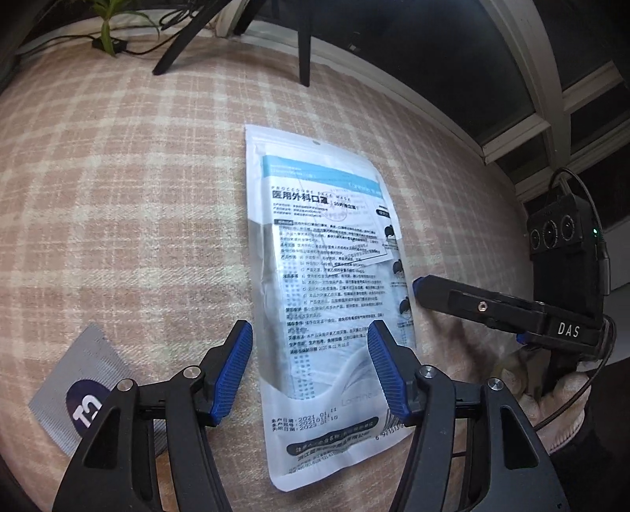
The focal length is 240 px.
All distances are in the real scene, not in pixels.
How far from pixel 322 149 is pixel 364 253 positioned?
0.093m

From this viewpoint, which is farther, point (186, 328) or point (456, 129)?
point (456, 129)

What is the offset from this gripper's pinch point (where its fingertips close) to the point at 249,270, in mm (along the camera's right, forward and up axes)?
(-34, 5, 30)

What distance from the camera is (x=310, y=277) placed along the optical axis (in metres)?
0.130

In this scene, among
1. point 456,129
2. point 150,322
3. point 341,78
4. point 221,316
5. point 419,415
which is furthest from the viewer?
point 456,129

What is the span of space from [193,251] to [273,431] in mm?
106

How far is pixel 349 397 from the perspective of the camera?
119 mm

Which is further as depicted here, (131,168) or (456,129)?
(456,129)

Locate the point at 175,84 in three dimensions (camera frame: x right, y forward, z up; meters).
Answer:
(-0.121, 0.148, 0.160)

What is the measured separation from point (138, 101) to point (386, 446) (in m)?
0.318

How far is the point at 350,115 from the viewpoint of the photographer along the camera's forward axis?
0.255 metres

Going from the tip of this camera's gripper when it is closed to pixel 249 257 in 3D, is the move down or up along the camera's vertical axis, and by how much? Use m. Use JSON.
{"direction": "up", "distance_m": 0.037}

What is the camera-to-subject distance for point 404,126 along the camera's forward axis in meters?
0.333

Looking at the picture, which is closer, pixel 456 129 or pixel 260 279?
pixel 260 279

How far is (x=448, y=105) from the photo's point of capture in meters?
0.463

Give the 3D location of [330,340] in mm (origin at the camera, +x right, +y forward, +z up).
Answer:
(11, 125, -42)

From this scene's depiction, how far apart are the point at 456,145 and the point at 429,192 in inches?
14.82

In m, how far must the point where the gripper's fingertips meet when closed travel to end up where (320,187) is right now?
0.089

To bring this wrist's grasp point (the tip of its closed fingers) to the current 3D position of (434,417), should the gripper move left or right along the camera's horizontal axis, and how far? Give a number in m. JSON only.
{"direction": "right", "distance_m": 0.036}

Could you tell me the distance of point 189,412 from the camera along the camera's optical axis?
0.058 meters

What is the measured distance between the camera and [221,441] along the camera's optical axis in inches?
3.77

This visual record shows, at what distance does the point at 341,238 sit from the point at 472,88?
0.626 meters

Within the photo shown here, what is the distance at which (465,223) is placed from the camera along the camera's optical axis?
0.325m

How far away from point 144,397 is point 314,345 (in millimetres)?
86

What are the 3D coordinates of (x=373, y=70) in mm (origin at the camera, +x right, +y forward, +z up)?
(122, 345, 366)

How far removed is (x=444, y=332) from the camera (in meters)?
0.209

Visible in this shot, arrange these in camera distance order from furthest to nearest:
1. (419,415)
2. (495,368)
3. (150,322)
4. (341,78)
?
(341,78) > (495,368) > (150,322) > (419,415)
